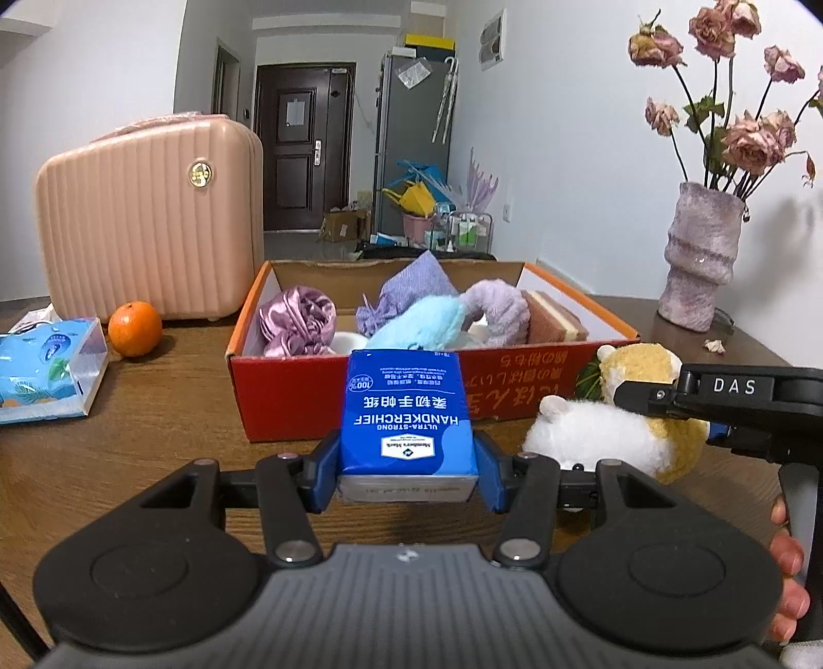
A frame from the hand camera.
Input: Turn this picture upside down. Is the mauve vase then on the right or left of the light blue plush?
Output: left
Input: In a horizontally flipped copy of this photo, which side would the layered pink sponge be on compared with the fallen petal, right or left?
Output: right
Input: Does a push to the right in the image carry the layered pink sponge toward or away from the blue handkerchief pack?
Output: away from
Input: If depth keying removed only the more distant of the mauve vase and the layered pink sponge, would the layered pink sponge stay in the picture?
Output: yes
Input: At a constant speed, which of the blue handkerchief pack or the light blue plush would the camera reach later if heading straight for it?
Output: the light blue plush
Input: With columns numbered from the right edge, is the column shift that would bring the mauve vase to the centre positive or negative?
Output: positive
